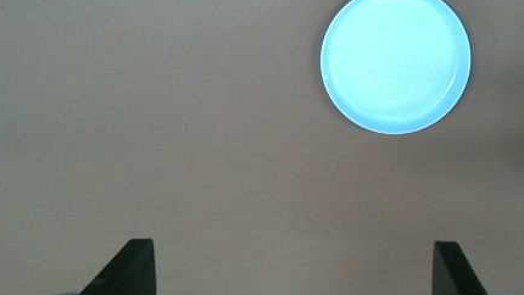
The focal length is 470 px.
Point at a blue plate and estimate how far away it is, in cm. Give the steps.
Position in the image: (396, 48)
Endpoints: (321, 59), (470, 59)
Apparent size = 470 - 321 = 149 px
Real size ≈ 18.6 cm
Distance = focal length × real size / apparent size = 470 × 18.6 / 149 = 58.7 cm
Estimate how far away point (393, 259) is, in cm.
64.9
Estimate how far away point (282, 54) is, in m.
0.619
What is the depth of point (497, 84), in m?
0.603
